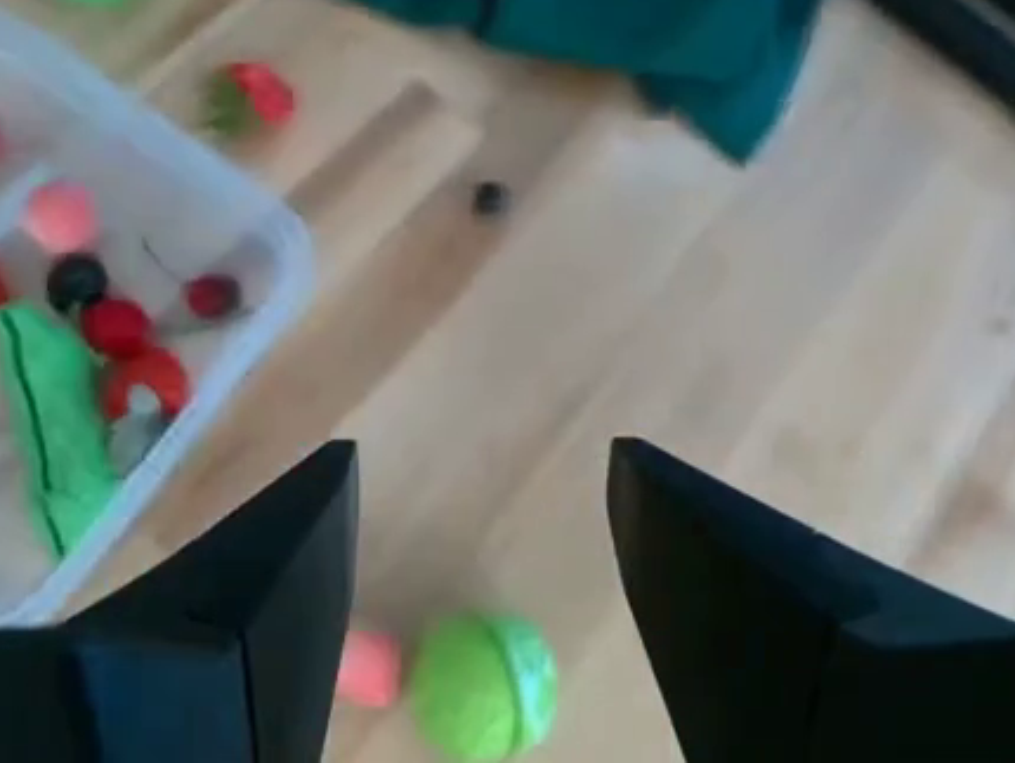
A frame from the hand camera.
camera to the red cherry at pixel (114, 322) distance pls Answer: 29.5 centimetres
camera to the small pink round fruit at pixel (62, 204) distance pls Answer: 32.1 centimetres
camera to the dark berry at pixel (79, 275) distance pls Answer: 29.9 centimetres
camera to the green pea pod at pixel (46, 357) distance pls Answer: 28.2 centimetres
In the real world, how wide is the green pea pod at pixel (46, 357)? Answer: 3.1 centimetres
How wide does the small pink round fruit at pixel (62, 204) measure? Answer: 2.8 centimetres
